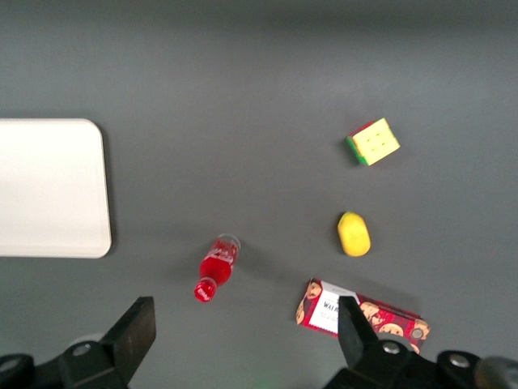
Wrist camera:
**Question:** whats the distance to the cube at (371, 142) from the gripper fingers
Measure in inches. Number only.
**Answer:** 16.8

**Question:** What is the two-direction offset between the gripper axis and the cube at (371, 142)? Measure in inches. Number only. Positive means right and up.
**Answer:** (7.3, 3.7)

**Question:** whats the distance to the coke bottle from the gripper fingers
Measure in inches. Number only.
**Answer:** 13.5

